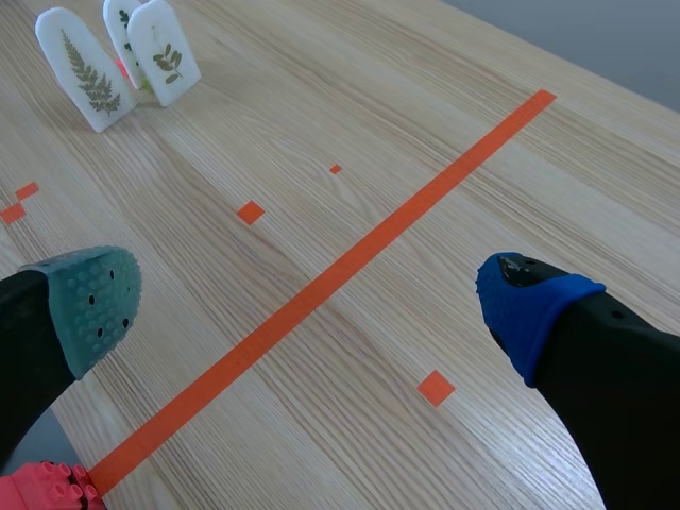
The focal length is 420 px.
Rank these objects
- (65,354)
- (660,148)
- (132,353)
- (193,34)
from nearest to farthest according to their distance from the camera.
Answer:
(65,354) → (132,353) → (660,148) → (193,34)

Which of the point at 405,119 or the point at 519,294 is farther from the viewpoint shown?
the point at 405,119

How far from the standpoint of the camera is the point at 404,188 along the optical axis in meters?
0.380

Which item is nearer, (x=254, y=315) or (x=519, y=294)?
(x=519, y=294)

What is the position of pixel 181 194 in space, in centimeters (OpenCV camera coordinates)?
(-15.5, -5.4, 38.7)

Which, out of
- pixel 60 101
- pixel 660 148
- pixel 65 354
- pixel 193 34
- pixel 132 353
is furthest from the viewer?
pixel 193 34

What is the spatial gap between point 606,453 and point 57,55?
0.481m

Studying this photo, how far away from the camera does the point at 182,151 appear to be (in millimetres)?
415

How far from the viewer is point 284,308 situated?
1.065 ft

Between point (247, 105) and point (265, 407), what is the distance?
0.313 metres

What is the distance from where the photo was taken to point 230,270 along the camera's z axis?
0.344m

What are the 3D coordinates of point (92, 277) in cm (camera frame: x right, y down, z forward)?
(-5.7, 0.6, 9.3)

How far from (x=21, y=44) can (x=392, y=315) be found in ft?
1.928

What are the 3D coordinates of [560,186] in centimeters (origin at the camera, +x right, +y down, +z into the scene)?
(19.4, -6.0, 37.5)

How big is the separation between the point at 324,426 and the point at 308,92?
0.340 meters

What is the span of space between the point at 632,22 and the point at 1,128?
2.527ft

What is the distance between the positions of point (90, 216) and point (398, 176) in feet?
0.940

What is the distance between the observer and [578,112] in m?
0.422

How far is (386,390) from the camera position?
29.1 centimetres

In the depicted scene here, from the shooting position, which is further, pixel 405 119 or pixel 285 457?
pixel 405 119

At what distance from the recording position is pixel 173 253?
355mm

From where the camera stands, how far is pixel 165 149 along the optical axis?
0.417 metres

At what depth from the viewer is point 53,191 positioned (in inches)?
15.62
